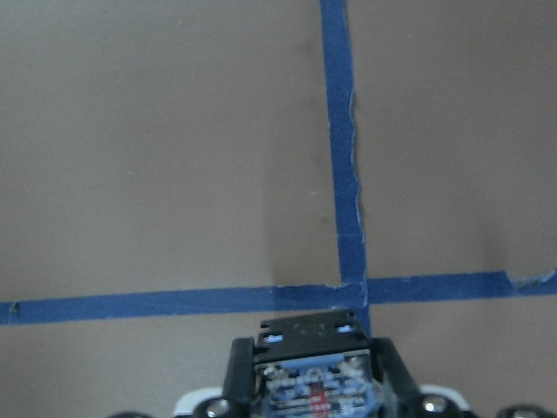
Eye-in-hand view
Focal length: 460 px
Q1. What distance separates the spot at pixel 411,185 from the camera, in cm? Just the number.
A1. 16.3

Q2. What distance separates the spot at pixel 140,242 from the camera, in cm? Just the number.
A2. 17.8

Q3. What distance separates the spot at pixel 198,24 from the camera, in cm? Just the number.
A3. 16.5

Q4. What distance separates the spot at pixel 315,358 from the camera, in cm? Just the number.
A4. 13.7

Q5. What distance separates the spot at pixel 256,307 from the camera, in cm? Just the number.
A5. 17.5

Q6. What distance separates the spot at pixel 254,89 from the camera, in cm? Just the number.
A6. 16.5

